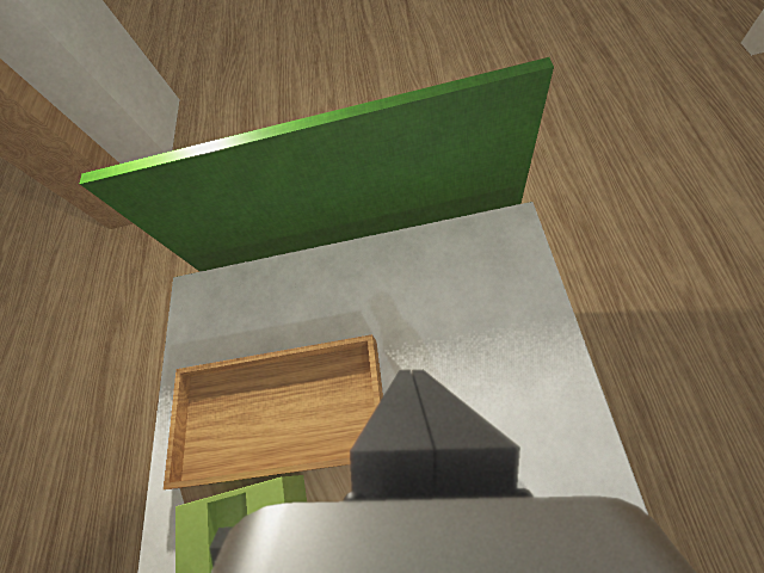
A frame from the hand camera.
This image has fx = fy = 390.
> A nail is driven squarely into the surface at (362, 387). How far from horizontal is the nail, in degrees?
90
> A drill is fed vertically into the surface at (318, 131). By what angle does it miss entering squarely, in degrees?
89
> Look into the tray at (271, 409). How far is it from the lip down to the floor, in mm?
27
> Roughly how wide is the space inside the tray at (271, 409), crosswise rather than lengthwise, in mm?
154
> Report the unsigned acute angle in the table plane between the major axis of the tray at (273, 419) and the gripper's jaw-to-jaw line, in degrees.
6
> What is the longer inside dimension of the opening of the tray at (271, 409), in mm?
302
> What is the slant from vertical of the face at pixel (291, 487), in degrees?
0
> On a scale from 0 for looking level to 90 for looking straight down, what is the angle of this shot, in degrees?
64
